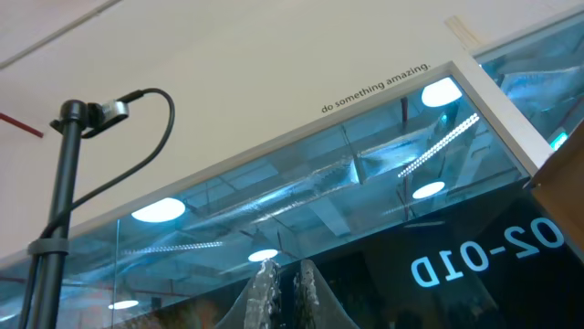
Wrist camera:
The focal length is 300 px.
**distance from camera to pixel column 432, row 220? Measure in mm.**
953

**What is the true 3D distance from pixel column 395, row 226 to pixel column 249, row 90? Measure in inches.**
33.3

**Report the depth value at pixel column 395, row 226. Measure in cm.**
98.4

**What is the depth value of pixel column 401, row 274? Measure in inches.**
36.3

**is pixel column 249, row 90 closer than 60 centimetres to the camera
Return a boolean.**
false

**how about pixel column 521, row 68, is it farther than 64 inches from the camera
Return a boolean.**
false

